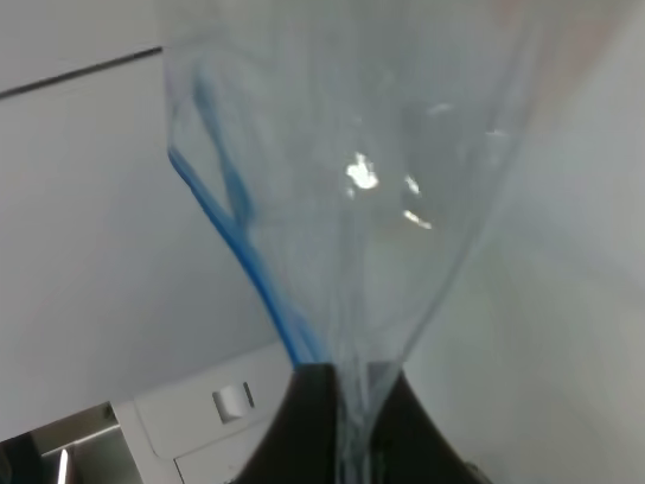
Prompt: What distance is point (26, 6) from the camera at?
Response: 561 millimetres.

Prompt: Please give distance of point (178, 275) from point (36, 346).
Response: 159 millimetres.

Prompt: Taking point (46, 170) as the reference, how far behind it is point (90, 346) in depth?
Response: 113 millimetres.

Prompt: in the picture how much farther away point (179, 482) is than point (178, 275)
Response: 1038 millimetres.

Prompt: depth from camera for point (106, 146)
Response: 649 millimetres.

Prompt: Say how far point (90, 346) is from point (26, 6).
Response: 353 millimetres.

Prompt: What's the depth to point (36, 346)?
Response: 739 millimetres.

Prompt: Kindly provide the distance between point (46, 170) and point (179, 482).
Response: 1307 millimetres.

